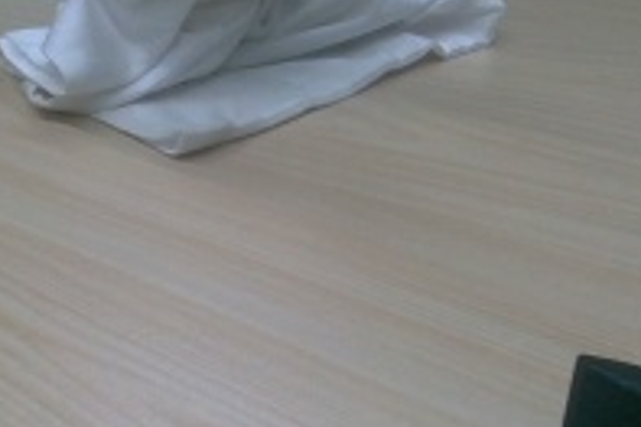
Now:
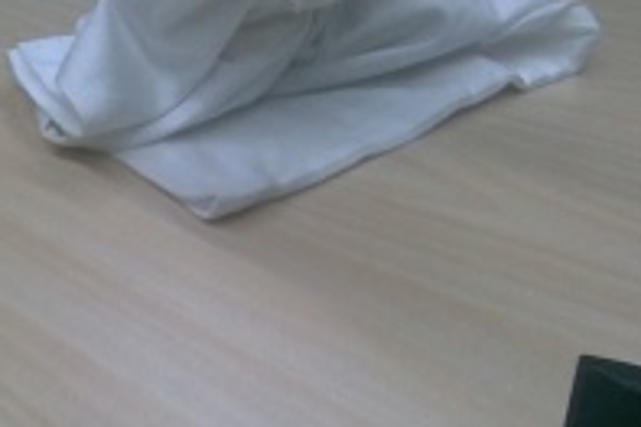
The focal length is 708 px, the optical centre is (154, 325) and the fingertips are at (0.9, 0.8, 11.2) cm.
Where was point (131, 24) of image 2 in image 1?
[105, 1]
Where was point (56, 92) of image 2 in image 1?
[41, 62]
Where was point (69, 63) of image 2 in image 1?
[53, 35]
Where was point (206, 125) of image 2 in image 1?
[173, 90]
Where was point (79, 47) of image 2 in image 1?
[61, 22]
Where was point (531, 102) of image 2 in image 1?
[451, 67]
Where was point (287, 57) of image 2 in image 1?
[240, 33]
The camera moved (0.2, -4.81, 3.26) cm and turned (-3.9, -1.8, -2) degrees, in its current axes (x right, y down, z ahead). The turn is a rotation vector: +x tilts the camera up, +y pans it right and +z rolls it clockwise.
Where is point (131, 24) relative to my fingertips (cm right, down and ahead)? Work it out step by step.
Same point in image 1: (105, 1)
Lens distortion: small
Corrected for the turn = (105, 1) rotated by (3.9, 1.8, 2) degrees = (139, -60)
Parallax in y = -60 − 24 = -84 px
Pixels from centre = -60 − 325 = -385 px
Depth = (focal length × move down − pixels from centre × move ahead) ÷ parallax = (708 × (-4.81) − (-385) × 3.26) ÷ (-84) = (-3405.48 − (-1255.1)) ÷ (-84) = -2150.38 ÷ (-84) = 25.6 cm
Right of the camera = (x − centre x) × depth ÷ focal length = (131 − 154) × 25.6 ÷ 708 = -0.8 cm
Down from the camera = (y − centre y) × depth ÷ focal length = (24 − 325) × 25.6 ÷ 708 = -10.9 cm
From the fingertips = (right, down, depth) − fingertips = (-0.8, -10.9, 25.6) − (0.9, 0.8, 11.2) = (-1.7, -11.7, 14.4) cm
Between the fingers? no
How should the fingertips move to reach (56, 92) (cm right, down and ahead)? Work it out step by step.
Same point in image 1: (41, 62)
Lens distortion: small
Corrected for the turn = (41, 62) rotated by (3.9, 1.8, 2) degrees = (71, 3)
Parallax in y = 3 − 92 = -89 px
Pixels from centre = 3 − 325 = -322 px
Depth = (focal length × move down − pixels from centre × move ahead) ÷ parallax = (708 × (-4.81) − (-322) × 3.26) ÷ (-89) = (-3405.48 − (-1049.72)) ÷ (-89) = -2355.76 ÷ (-89) = 26.5 cm
Right of the camera = (x − centre x) × depth ÷ focal length = (56 − 154) × 26.5 ÷ 708 = -3.7 cm
Down from the camera = (y − centre y) × depth ÷ focal length = (92 − 325) × 26.5 ÷ 708 = -8.7 cm
From the fingertips = (right, down, depth) − fingertips = (-3.7, -8.7, 26.5) − (0.9, 0.8, 11.2) = (-4.6, -9.5, 15.3) cm
Between the fingers? no
